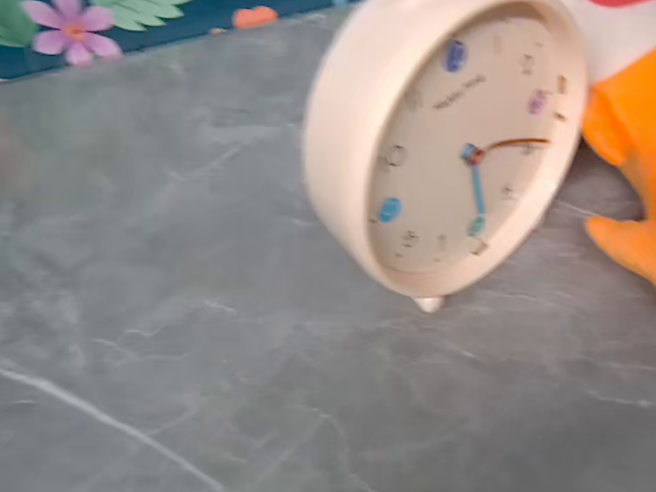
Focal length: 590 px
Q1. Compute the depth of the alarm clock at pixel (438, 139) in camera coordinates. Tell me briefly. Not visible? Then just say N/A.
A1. Roughly 226 mm.

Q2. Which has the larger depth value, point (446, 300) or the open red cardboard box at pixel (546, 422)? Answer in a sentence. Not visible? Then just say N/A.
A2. N/A

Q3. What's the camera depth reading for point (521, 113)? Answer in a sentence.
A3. I'd estimate 244 mm.

